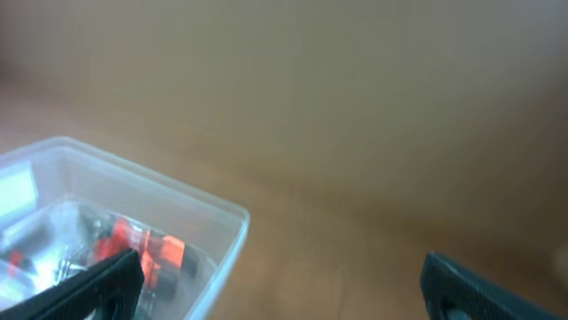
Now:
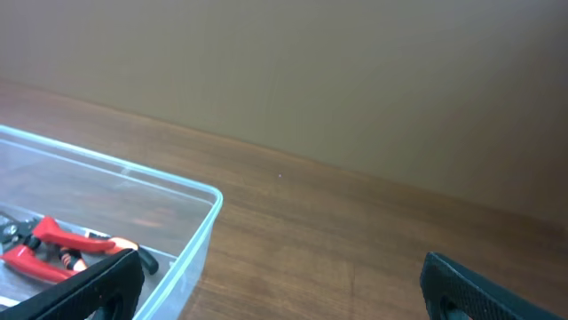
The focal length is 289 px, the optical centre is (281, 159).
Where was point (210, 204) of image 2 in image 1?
[240, 220]
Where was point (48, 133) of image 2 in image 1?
[108, 137]
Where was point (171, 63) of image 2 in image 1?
[208, 78]
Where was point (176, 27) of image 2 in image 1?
[215, 48]
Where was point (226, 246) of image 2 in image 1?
[248, 247]
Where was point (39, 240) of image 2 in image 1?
[117, 234]
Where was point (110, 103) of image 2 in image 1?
[154, 107]
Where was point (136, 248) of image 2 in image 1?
[183, 246]
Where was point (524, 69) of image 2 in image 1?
[523, 111]
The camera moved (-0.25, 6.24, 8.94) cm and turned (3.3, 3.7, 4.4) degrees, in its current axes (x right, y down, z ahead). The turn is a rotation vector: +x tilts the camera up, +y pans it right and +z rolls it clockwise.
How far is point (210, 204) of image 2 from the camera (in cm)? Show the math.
Match in image 1: (240, 220)
Lens distortion: small
With the camera's turn undone = (240, 220) rotated by (-3.3, -3.7, -4.4) degrees = (226, 242)
Shift in y = 242 − 204 = 38 px
Pixels from centre = 242 − 159 = 83 px
Depth = (focal length × move down − pixels from centre × move ahead) / shift = (289 × 6.24 − 83 × 8.94) / 38 = (1803.36 − 742.02) / 38 = 1061.34 / 38 = 27.9 cm
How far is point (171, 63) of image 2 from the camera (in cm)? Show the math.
Match in image 1: (208, 78)
Lens distortion: small
With the camera's turn undone = (208, 78) rotated by (-3.3, -3.7, -4.4) degrees = (184, 101)
Shift in y = 101 − 63 = 38 px
Pixels from centre = 101 − 159 = -58 px
Depth = (focal length × move down − pixels from centre × move ahead) / shift = (289 × 6.24 − (-58) × 8.94) / 38 = (1803.36 − (-518.52)) / 38 = 2321.88 / 38 = 61.1 cm
